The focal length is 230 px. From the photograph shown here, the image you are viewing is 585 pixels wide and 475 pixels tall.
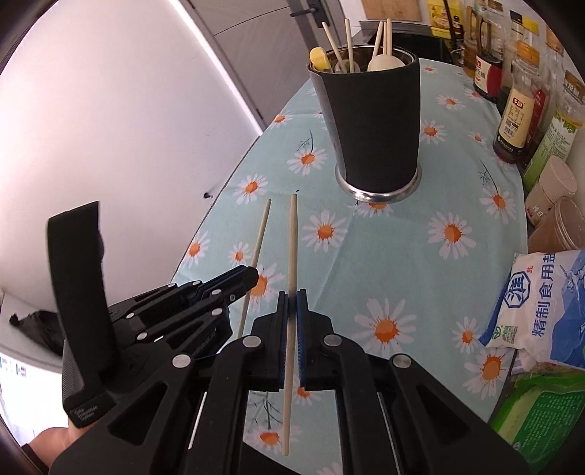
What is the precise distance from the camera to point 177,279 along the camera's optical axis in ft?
1.053

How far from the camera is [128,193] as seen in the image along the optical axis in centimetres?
107.8

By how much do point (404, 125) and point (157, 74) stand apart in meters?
1.481

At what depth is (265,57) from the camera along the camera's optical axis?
1046 mm

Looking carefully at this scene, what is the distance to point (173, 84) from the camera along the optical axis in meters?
1.018

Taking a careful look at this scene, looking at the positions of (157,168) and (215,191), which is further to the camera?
(215,191)

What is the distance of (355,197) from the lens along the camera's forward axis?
27.2cm

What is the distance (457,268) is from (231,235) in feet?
0.968

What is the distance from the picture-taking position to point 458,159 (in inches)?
9.42

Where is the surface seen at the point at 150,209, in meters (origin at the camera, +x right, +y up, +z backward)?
(-0.901, 0.217, -1.244)

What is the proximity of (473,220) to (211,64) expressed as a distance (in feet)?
5.709

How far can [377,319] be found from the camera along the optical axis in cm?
20.4

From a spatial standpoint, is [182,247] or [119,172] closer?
[119,172]

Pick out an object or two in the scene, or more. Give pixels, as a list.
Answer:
- salt bag [545,307]

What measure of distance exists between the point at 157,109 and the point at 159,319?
1.428m

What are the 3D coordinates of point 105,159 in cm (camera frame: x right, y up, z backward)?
(-103.2, 46.6, -87.2)

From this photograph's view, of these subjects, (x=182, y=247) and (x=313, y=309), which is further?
(x=182, y=247)

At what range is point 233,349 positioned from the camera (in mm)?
74
